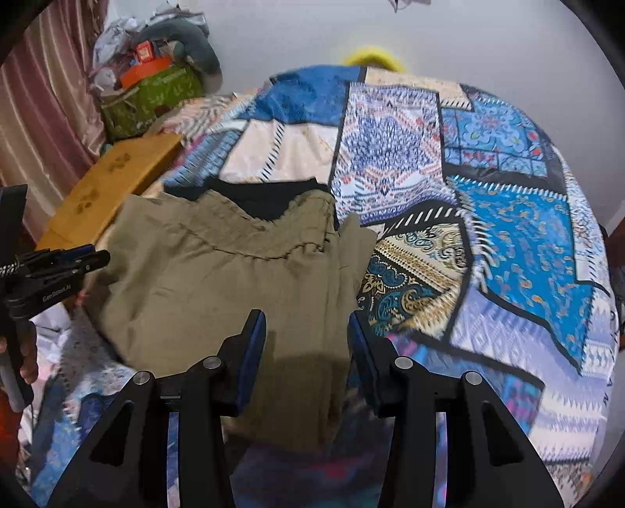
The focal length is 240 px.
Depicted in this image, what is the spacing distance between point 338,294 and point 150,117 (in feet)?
4.51

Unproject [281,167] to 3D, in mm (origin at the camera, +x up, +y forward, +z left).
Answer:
(137, 344, 37)

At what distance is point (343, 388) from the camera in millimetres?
108

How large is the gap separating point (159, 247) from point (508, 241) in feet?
1.06

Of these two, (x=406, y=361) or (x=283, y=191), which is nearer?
(x=406, y=361)

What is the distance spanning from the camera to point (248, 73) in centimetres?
103.7

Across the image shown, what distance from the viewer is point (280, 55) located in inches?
35.90

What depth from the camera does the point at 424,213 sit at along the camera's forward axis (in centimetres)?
20.7

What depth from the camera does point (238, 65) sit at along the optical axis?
3.278 feet

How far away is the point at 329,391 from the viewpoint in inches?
4.13

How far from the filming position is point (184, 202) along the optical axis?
0.26 m

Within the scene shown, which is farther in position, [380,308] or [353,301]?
[380,308]

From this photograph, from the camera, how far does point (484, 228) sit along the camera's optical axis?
0.16m

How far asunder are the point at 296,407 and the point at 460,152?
404mm

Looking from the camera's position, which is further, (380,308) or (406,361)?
(380,308)

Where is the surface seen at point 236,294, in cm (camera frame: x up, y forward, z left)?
(-2.6, 16.8, 5.0)

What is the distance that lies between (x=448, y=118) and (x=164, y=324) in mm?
480
